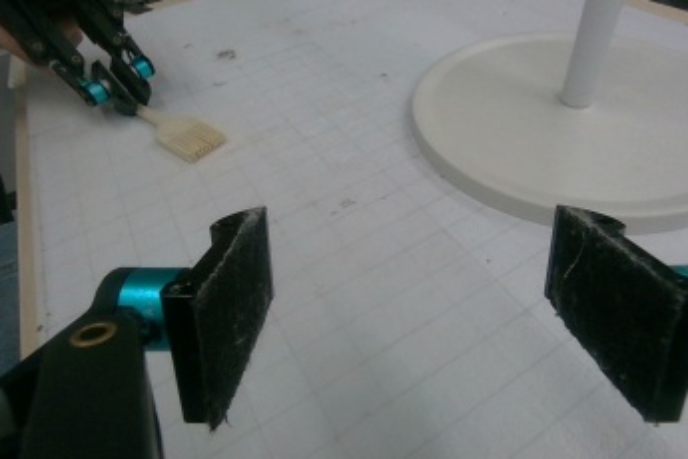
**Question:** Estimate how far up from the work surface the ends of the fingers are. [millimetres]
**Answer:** approximately 84 mm

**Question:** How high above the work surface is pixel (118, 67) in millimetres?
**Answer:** approximately 34 mm

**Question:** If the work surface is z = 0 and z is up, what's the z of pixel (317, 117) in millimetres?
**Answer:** approximately 0 mm

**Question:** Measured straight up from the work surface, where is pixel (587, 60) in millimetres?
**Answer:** approximately 43 mm

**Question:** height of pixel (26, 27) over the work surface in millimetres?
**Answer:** approximately 70 mm

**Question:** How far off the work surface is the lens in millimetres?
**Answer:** approximately 170 mm

